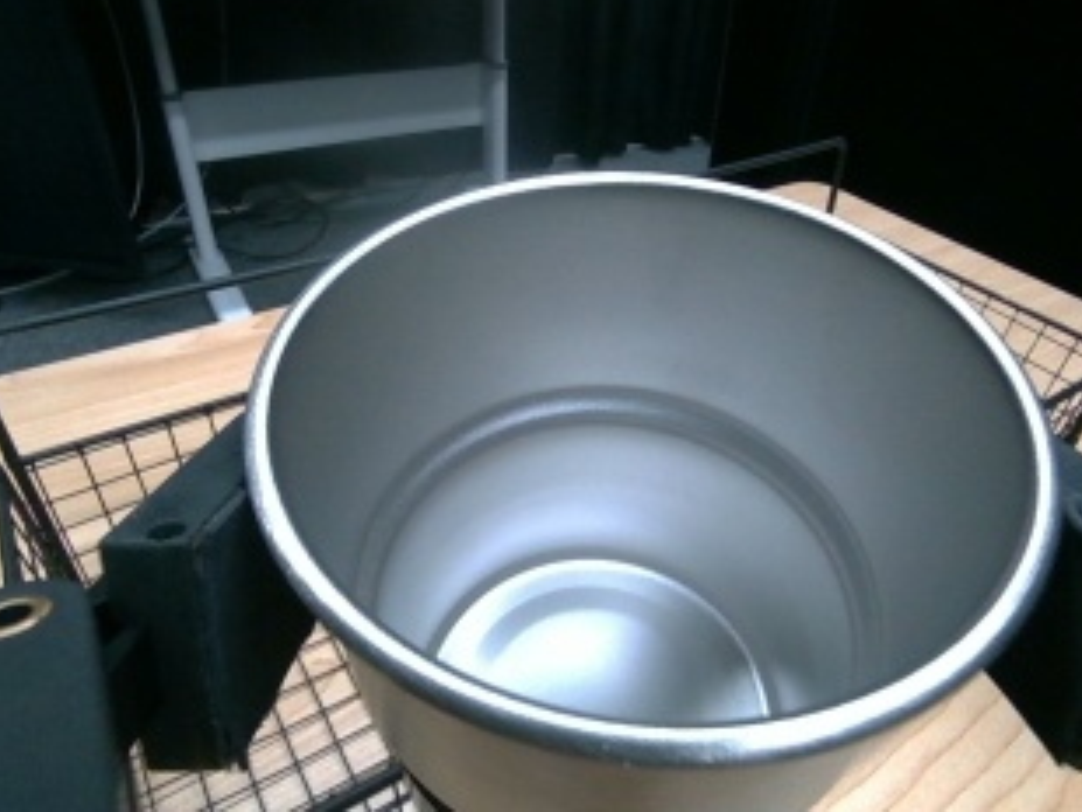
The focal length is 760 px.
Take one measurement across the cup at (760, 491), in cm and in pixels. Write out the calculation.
True size ≈ 6.4 cm
Opposite edges: (253, 491), (1055, 491)
Size in pixels = 1055 - 253 = 802 px
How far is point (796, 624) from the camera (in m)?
0.10
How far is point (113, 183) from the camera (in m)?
1.36
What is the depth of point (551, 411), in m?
0.11
